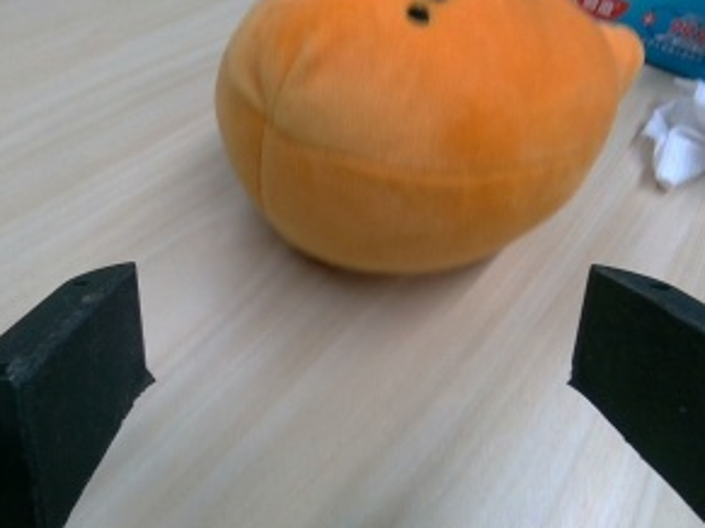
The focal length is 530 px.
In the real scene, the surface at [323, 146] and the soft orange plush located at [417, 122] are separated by 2.6 cm, point to point.
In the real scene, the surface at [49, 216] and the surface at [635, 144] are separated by 28.3 cm, point to point.
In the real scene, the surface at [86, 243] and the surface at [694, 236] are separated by 25.8 cm, point to point.
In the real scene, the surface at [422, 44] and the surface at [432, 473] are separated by 12.2 cm, point to point.
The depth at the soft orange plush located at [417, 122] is 13.8 cm.
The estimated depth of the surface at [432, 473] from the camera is 16.1 cm.
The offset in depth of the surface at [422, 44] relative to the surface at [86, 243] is -6.1 cm.
